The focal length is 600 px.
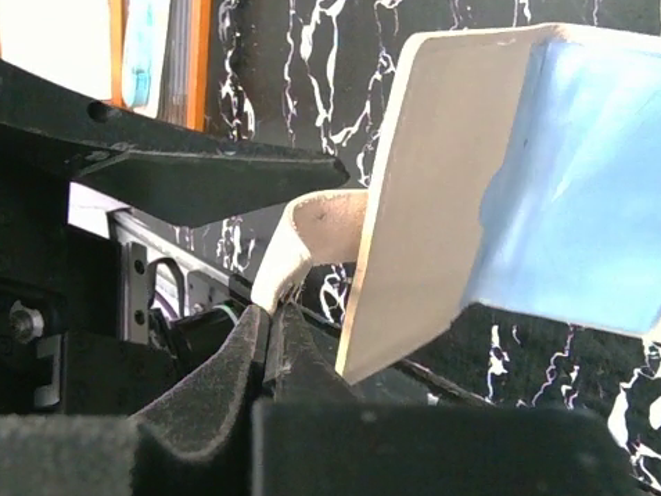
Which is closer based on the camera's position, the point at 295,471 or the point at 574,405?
the point at 295,471

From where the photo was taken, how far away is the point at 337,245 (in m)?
0.152

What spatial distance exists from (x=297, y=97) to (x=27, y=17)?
0.403m

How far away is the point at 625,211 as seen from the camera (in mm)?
209

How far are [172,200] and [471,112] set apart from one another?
0.108 metres

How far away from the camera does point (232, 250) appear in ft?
1.688

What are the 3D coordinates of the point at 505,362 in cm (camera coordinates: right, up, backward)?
(8.7, -5.7, -30.5)

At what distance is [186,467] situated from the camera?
1.69 inches

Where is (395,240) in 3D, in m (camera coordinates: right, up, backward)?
(0.017, 0.002, -0.157)

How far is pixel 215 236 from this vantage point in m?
0.536

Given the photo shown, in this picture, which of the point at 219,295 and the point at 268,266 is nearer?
the point at 268,266

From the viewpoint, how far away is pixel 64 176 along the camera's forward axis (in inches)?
7.42

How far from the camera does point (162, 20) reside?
48.3 cm

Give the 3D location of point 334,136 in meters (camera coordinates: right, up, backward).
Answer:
(0.002, 0.069, -0.375)

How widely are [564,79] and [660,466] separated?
0.555 feet

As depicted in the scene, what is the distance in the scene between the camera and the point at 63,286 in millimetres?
183

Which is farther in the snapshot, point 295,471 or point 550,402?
point 550,402

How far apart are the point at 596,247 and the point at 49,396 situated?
18.8 centimetres

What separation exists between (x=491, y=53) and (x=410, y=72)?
28 mm

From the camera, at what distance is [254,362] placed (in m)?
0.104

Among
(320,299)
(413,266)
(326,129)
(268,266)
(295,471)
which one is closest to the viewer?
(295,471)

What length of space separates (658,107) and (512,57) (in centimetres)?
6.1

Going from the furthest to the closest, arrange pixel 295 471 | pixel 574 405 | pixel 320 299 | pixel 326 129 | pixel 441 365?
pixel 320 299 → pixel 326 129 → pixel 441 365 → pixel 574 405 → pixel 295 471
